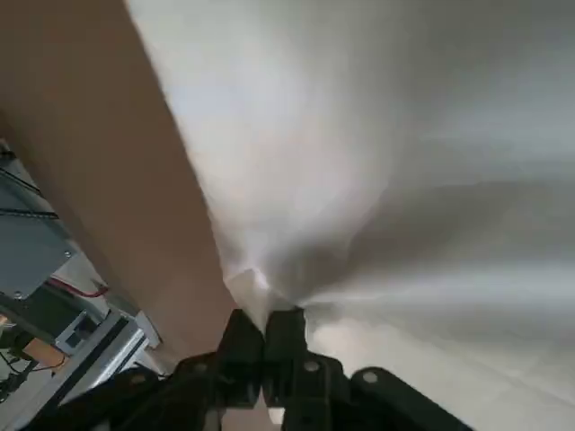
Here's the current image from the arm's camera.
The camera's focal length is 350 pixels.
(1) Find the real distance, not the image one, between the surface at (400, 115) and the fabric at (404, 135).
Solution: Roughly 6 millimetres
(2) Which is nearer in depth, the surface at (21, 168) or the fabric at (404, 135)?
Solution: The fabric at (404, 135)
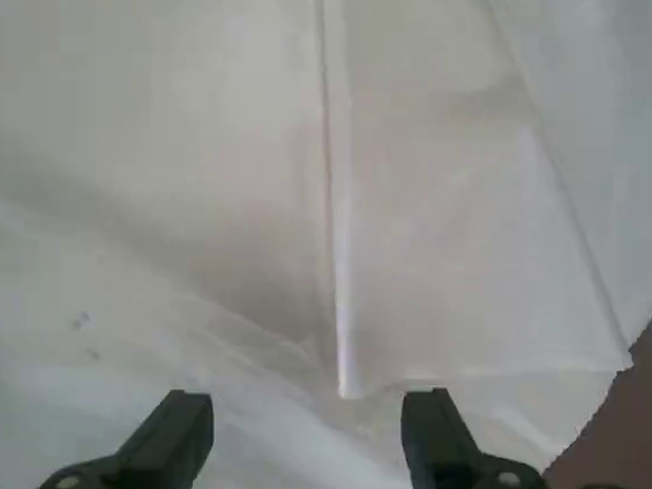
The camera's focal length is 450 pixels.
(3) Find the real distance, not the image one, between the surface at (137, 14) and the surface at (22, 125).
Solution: Roughly 84 millimetres
